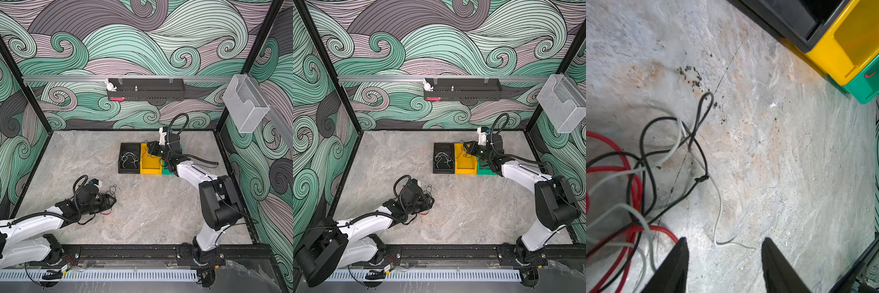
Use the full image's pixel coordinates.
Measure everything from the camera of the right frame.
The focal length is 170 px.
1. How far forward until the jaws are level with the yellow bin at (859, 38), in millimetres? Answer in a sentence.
The remaining forward travel before the fingers are even with the yellow bin at (859, 38) is 228 mm.
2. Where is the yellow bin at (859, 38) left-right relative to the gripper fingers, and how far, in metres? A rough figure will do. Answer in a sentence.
Seen from the wrist camera, the yellow bin at (859, 38) is offset from the fingertips by 0.21 m to the right.
